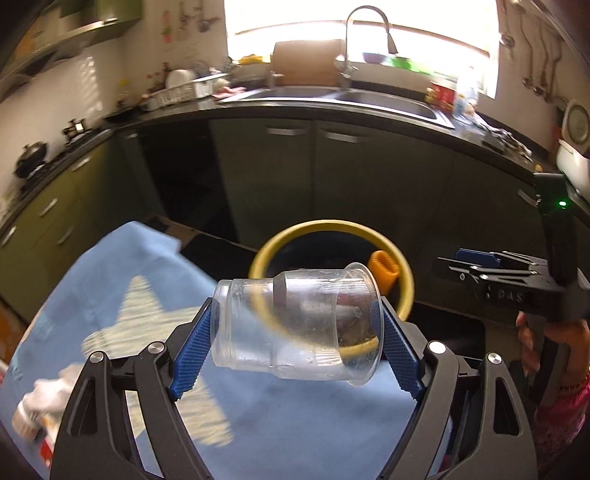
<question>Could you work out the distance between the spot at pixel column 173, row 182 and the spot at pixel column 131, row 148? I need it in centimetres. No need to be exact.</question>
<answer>41 centimetres</answer>
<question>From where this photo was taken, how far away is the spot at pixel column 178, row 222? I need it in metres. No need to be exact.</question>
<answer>1.35 metres</answer>
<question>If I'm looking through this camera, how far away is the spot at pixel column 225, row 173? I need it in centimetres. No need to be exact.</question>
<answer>85 centimetres</answer>
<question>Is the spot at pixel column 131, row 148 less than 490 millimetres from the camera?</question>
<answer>Nope</answer>
